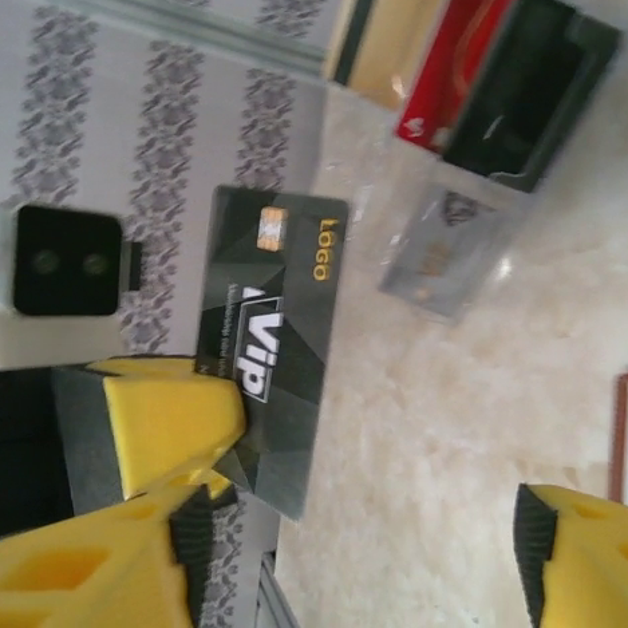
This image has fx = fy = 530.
**Question:** Figure out whether the black VIP card near (276, 243) lies left or right of the hand.
**Answer:** left

**Question:** fingertips to the red credit card near (476, 11), forward component along the tool axis only (cm)?
**Answer:** 23.8

**Question:** How far must the jaws travel forward to reach the level of the black VIP card near (276, 243) (cm)?
**Answer:** 6.8

**Question:** From the wrist cam's point of view, where is the red credit card near (476, 11) relative to the gripper's aim, horizontally and vertically (cm)?
**Answer:** 5.9 to the right / 9.5 up

**Question:** Need the vertical delta between the gripper's pointing axis and the black VIP card near (276, 243) in end-effector coordinates. [cm]
**Answer:** 2.7 up

